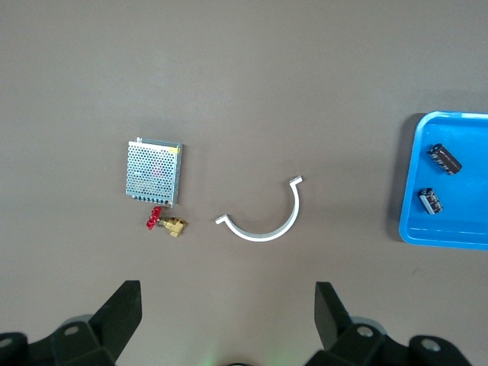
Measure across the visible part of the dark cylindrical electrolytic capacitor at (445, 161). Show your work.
Real size ≈ 6.7 cm
Endpoints: (432, 146), (456, 172)
Apparent size = √((456 - 432)² + (172 - 146)²) = 35 px
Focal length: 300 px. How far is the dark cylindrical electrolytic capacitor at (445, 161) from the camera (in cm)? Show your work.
Distance from the camera = focal length × real size / apparent size = 300 × 6.7 / 35 = 57.4 cm
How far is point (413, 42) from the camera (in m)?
0.55
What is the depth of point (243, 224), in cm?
63.9
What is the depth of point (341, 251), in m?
0.64
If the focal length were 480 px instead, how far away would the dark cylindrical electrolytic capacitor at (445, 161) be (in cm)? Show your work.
Distance from the camera = focal length × real size / apparent size = 480 × 6.7 / 35 = 91.9 cm
